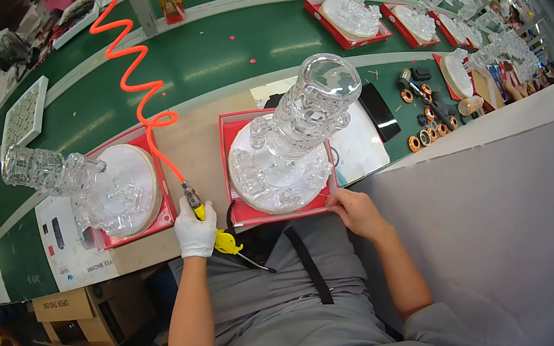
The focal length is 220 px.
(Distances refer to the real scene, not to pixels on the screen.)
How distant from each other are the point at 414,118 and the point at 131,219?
0.820m

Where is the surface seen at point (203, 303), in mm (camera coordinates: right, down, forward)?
(-125, 223, 308)

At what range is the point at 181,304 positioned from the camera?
0.966ft

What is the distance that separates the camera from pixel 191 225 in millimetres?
393

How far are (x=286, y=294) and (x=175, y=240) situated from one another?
0.886 ft

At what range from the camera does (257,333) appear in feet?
1.011

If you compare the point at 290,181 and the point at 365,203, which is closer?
the point at 365,203

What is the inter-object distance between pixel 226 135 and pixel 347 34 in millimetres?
499

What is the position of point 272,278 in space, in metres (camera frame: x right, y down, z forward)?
(-0.010, 0.235, 0.446)

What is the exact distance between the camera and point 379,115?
546 mm

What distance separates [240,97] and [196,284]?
1.385ft

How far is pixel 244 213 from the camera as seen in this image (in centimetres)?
46.7

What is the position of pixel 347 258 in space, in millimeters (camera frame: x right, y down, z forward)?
(166, 198, 461)

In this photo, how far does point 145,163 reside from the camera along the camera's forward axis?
408mm

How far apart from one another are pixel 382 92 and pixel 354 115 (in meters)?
0.153

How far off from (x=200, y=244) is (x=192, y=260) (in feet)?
0.126

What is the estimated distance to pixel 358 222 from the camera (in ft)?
1.238

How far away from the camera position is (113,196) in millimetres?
378

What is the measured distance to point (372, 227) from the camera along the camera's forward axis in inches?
14.43
